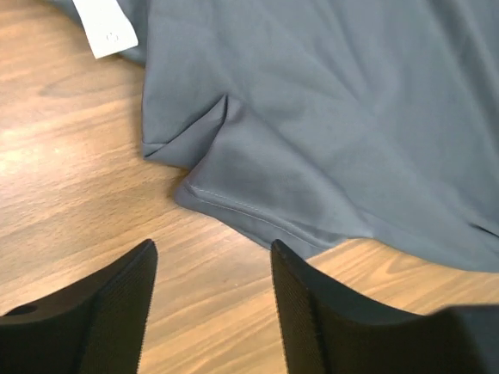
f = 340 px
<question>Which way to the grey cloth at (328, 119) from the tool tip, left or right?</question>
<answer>right</answer>
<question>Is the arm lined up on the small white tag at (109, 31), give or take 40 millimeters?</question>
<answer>Nope</answer>
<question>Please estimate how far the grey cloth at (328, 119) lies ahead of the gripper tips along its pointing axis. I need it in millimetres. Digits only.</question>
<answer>125</answer>
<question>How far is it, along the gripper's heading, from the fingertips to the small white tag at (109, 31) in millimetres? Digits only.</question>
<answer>104</answer>
